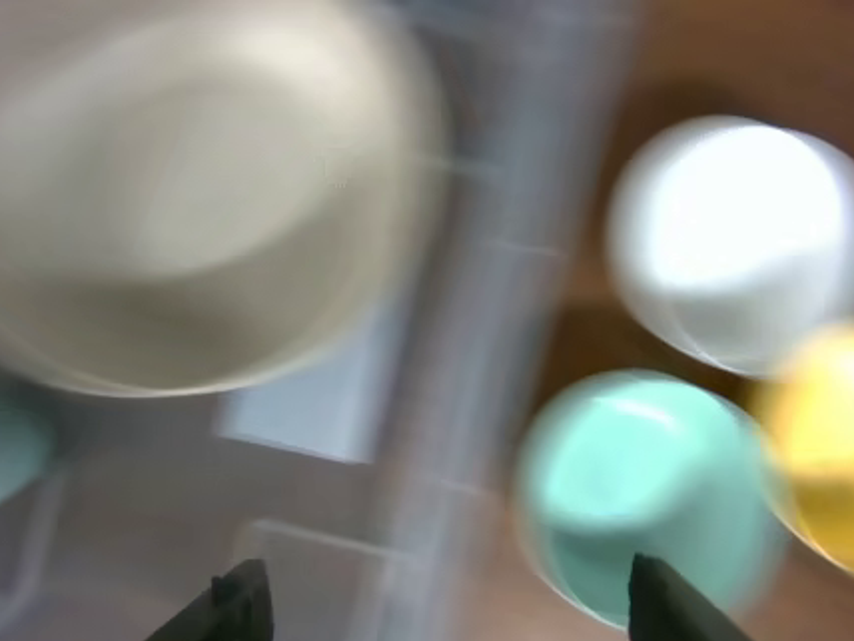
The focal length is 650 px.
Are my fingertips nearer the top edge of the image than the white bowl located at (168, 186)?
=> nope
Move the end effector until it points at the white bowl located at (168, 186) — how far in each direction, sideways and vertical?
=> left: 12.8 cm; up: 1.8 cm
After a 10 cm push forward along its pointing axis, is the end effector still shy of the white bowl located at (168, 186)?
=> yep
